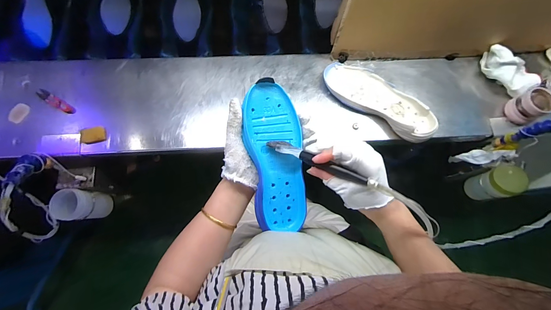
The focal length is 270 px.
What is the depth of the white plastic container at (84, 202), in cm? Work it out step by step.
Edges: (48, 204), (113, 204)
Actual span across the view ≈ 16.5 cm
Span in the image = 113 - 48 = 65 px
Depth = focal length * actual span / span in the image = 270 * 16.5 / 65 = 68.5 cm
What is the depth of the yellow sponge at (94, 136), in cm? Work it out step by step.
Edges: (80, 138), (106, 132)
Actual span across the view ≈ 6.2 cm
Span in the image = sqrt((106 - 80)^2 + (138 - 132)^2) = 27 px
Depth = focal length * actual span / span in the image = 270 * 6.2 / 27 = 62.0 cm
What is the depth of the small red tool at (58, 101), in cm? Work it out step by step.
Edges: (37, 90), (74, 113)
Actual span across the view ≈ 10.2 cm
Span in the image = sqrt((74 - 37)^2 + (113 - 90)^2) = 44 px
Depth = focal length * actual span / span in the image = 270 * 10.2 / 44 = 62.6 cm
